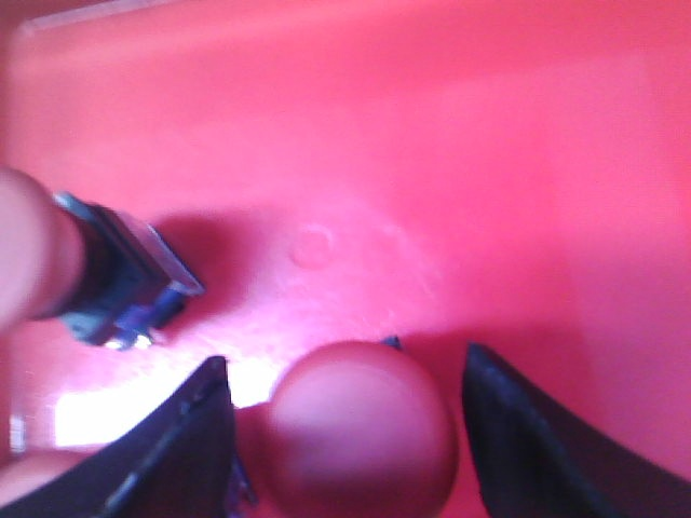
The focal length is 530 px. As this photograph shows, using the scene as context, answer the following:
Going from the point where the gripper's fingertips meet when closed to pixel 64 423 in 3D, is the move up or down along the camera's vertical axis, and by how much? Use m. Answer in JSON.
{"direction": "down", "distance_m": 0.028}

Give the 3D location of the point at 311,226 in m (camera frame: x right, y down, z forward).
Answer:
(-0.011, -0.007, 0.186)

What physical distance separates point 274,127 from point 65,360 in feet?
0.362

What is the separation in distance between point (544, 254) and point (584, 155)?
3.6 centimetres

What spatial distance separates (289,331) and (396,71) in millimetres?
99

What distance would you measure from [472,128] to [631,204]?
5.6 centimetres

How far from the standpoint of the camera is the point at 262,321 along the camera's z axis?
0.595ft

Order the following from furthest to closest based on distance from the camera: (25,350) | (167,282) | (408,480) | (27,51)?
(27,51), (25,350), (167,282), (408,480)

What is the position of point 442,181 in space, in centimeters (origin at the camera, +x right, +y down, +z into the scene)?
(3.4, -2.2, 18.2)

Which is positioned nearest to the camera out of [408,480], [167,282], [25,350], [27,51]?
[408,480]

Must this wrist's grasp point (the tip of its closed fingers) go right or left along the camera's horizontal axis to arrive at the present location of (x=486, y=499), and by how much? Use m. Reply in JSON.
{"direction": "right", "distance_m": 0.025}

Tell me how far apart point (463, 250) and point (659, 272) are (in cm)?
6.0

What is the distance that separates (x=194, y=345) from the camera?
182mm

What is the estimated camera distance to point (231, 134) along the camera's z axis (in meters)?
0.195

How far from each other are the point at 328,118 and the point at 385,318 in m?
0.074

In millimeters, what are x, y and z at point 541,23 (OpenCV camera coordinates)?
(69, -78, 187)

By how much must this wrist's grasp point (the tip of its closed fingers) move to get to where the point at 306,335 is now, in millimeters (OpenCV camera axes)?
(-15, -2, 62)

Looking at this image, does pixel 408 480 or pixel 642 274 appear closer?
pixel 408 480

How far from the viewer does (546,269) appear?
0.569 feet

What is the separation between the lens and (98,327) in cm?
15.2

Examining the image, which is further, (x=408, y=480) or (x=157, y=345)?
(x=157, y=345)

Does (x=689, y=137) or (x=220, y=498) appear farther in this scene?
(x=689, y=137)

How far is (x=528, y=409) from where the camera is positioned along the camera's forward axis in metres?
0.085

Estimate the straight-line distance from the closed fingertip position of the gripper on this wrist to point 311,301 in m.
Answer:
0.067

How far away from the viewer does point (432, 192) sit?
0.182 metres

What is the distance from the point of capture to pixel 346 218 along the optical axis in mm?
184

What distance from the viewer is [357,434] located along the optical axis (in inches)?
3.92
